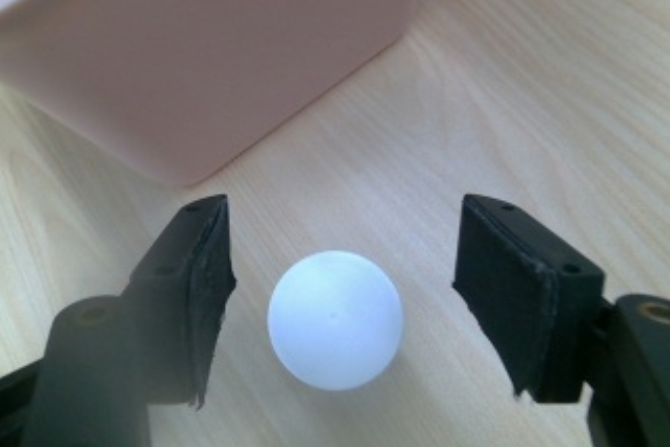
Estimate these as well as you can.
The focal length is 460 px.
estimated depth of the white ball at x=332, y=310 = 5.3 in
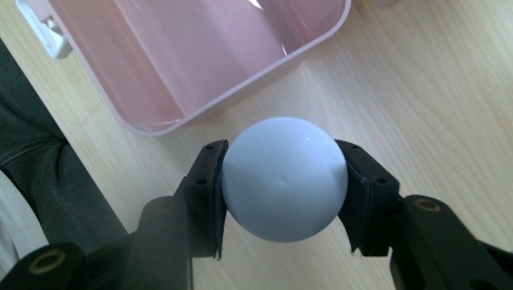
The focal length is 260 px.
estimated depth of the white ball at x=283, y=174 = 3.3 in
